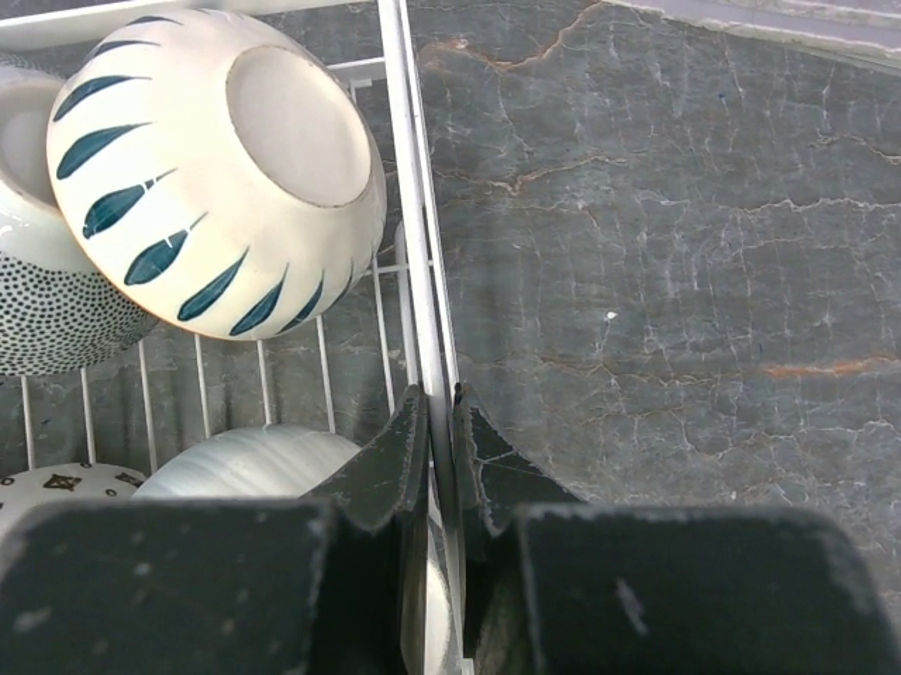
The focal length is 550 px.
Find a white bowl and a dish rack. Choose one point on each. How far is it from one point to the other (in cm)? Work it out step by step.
White bowl: at (217, 175), depth ≈ 12.2 cm
Dish rack: at (432, 362), depth ≈ 12.8 cm
Difference in the image plane ≈ 6.4 cm
Depth difference = 12.8 - 12.2 = 0.6 cm
Total distance = √(difference in the image plane² + depth difference²) = √(6.4² + 0.6²) = 6.4 cm
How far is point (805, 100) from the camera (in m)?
0.28
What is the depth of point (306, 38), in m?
0.29
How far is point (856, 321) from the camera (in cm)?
27.3
